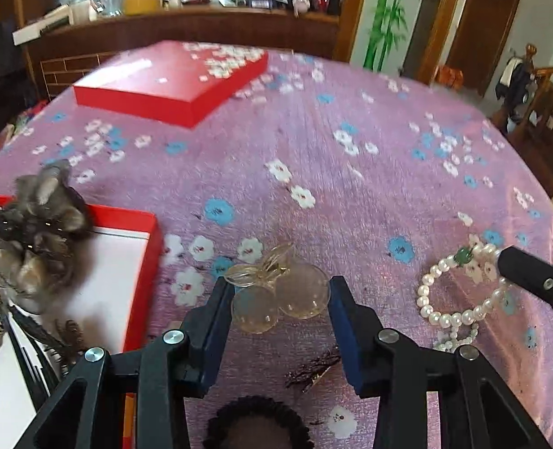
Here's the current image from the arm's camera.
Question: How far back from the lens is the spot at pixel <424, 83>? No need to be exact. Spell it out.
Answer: Six hundred thirty-three millimetres.

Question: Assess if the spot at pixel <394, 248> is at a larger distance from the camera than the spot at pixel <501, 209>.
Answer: No.

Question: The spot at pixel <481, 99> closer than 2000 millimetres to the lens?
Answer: No.

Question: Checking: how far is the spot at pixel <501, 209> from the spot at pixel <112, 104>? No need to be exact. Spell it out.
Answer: Five hundred thirty-one millimetres.

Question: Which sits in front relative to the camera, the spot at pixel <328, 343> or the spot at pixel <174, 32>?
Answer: The spot at pixel <328, 343>.

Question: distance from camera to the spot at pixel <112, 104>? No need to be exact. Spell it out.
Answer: Two hundred ninety-seven millimetres.

